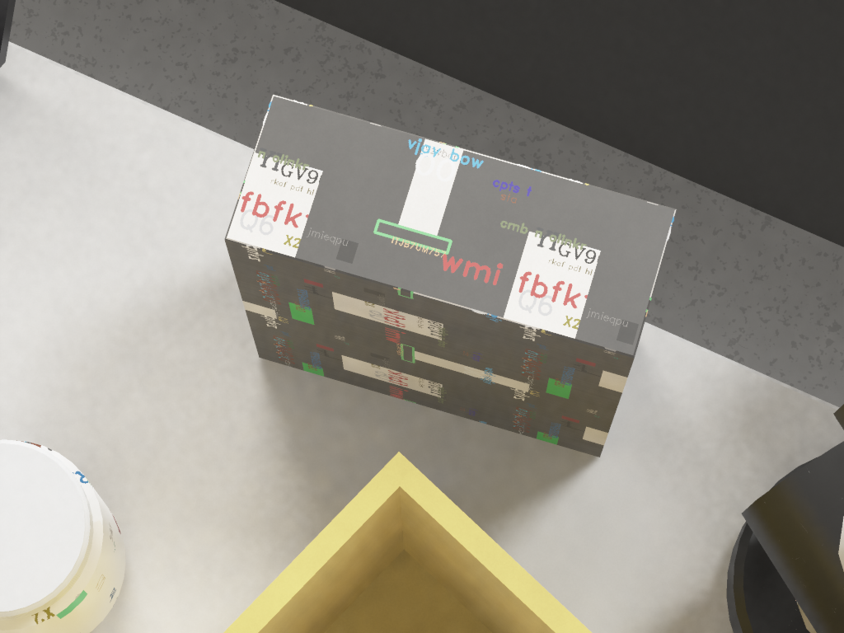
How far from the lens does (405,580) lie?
1.170m

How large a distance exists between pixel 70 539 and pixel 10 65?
0.910 feet

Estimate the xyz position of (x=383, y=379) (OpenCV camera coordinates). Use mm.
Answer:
(-18, 29, 1161)

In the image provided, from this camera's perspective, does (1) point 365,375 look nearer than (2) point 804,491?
No

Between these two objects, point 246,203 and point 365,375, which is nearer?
point 246,203

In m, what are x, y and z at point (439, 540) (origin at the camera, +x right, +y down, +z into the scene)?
(0.007, 0.092, 1.048)

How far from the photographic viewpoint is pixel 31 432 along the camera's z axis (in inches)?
46.85

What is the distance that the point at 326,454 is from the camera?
3.895 feet

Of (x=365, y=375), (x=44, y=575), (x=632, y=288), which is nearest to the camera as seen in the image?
(x=632, y=288)

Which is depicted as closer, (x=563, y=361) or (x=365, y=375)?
(x=563, y=361)

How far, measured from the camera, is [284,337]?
1.138m

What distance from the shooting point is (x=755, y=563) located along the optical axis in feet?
3.737

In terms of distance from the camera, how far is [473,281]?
991 mm

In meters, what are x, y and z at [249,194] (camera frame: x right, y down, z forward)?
(-0.068, -0.048, 1.000)

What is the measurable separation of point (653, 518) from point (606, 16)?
0.542 meters

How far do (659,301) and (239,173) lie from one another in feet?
2.235

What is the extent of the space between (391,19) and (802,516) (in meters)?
0.863

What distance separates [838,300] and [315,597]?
0.874 m

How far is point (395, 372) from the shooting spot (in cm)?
114.0

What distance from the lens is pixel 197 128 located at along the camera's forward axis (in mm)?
1226

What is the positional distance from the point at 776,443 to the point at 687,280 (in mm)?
669

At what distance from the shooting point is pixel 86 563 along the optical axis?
1082 millimetres

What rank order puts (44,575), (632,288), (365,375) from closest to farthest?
(632,288) → (44,575) → (365,375)
